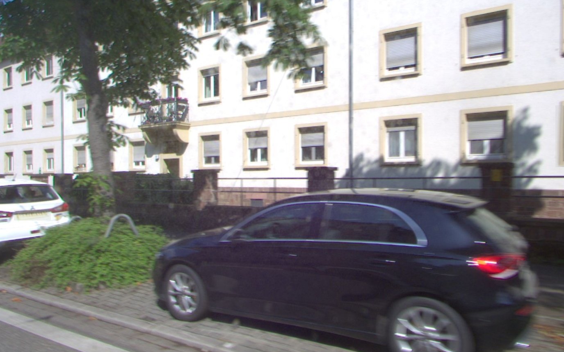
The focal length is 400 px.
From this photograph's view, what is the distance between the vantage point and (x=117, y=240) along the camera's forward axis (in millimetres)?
6621

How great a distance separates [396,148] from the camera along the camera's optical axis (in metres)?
14.3

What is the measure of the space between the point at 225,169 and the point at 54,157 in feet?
49.7

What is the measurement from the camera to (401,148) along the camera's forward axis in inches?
558

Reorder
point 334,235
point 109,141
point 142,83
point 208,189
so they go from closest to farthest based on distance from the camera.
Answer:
point 334,235 → point 109,141 → point 142,83 → point 208,189

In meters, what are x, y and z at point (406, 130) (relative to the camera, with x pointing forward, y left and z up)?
(14.04, -4.39, 1.55)

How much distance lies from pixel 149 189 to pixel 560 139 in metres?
12.2

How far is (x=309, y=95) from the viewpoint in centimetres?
1604

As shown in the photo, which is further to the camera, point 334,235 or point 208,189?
point 208,189

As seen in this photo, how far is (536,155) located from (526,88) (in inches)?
76.6

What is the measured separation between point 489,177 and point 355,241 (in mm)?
4038

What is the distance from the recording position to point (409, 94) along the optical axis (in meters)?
13.8

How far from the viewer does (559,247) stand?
639cm

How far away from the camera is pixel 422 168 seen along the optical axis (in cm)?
1356

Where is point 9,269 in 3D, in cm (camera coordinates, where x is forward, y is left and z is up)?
(705, 466, -154)

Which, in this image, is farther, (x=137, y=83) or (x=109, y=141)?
(x=137, y=83)

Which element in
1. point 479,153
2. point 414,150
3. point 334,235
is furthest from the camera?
point 414,150

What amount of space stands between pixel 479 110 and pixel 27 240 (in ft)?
40.4

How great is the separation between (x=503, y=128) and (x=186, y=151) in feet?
45.5

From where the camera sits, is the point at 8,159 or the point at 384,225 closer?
the point at 384,225

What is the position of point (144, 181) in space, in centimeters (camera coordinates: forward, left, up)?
(1497, 503, -19)

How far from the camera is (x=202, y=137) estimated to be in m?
19.4

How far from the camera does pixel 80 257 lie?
617 cm
